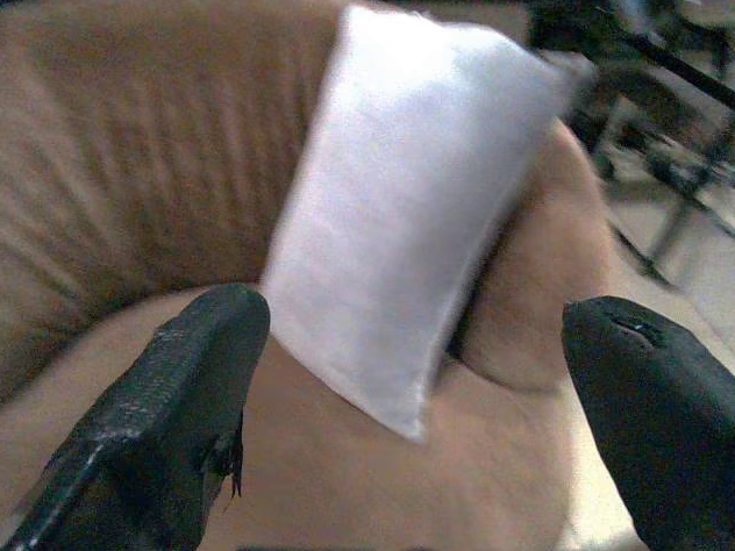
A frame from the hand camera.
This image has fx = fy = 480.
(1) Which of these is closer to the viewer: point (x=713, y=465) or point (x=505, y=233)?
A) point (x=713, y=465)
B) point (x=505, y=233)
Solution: A
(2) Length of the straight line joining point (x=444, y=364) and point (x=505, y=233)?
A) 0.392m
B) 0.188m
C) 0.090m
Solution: B
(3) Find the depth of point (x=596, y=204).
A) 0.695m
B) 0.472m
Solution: B
